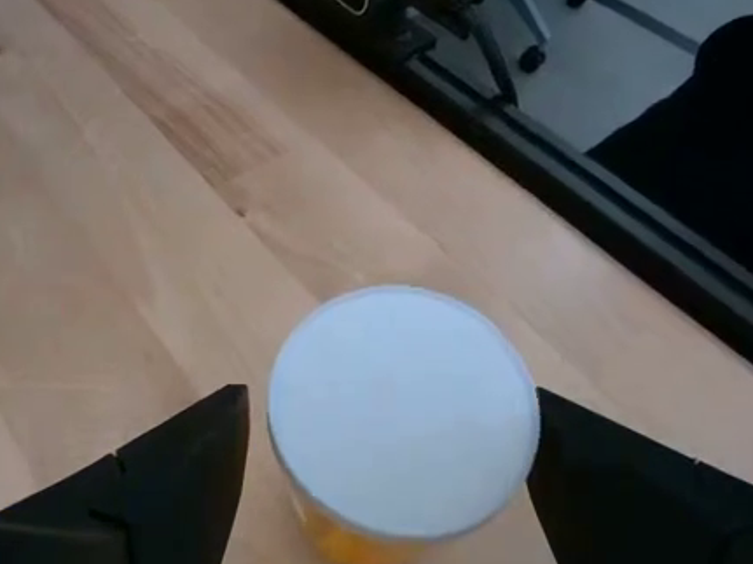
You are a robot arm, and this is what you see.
Q1. Camera-to-white cap range, in meters? Number only.
A1. 0.091

Q2. I'd like to know the width of the white cap. (Unit: meters) Number only.
A2. 0.043

